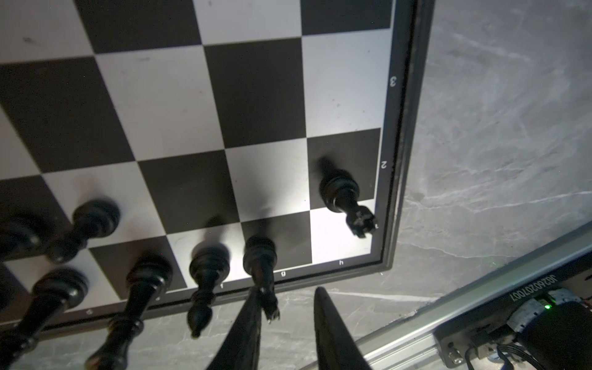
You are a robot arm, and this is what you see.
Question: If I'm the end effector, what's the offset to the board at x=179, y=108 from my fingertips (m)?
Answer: Left 0.041 m, up 0.075 m, forward 0.022 m

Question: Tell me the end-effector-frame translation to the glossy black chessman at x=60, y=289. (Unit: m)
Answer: Left 0.104 m, up 0.003 m, forward 0.004 m

